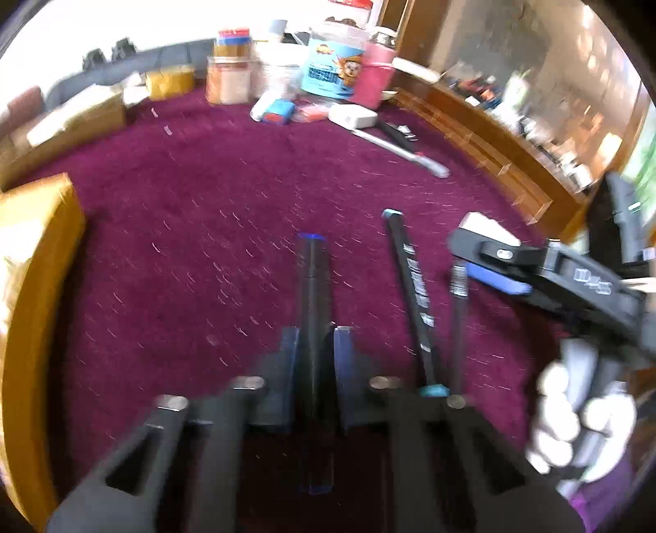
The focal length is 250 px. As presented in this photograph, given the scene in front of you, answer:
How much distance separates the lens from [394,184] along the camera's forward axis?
0.253 meters

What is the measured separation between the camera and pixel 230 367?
0.113 metres

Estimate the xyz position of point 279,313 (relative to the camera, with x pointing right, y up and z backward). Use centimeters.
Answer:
(-2.0, -2.4, -13.8)

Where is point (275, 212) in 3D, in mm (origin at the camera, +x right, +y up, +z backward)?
(-30, 44, -187)

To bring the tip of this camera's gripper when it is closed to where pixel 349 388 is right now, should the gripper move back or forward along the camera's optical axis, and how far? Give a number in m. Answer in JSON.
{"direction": "back", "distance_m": 0.051}

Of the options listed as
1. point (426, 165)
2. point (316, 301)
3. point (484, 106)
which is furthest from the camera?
point (484, 106)

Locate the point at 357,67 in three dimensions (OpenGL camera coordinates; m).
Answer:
(0.071, 0.339, -0.320)

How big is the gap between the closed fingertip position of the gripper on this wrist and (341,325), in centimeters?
1.8

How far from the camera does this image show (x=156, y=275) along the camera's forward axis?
134 mm

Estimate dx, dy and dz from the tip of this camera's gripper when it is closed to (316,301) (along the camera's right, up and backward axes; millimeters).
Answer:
(1, 17, -8)

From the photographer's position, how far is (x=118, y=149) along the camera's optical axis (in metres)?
0.212

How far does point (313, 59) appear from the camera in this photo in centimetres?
30.6

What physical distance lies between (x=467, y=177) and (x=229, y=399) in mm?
389

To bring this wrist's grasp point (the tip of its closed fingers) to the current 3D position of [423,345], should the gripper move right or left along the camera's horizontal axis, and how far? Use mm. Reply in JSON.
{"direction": "right", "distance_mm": 65}

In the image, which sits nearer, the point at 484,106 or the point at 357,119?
the point at 357,119

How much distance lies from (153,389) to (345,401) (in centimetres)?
9.4

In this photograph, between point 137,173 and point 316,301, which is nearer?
point 316,301

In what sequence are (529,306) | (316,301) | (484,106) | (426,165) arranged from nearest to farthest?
(316,301) < (529,306) < (426,165) < (484,106)

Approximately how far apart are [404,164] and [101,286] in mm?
339

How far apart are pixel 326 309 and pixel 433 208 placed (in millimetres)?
179

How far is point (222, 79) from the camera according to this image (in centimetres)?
27.9

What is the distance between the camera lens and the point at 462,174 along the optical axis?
0.312 m

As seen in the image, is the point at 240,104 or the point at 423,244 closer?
the point at 423,244

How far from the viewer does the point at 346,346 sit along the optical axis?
0.103m

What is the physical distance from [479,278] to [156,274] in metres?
0.241

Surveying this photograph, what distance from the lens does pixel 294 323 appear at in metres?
0.135

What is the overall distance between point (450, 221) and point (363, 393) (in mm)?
222
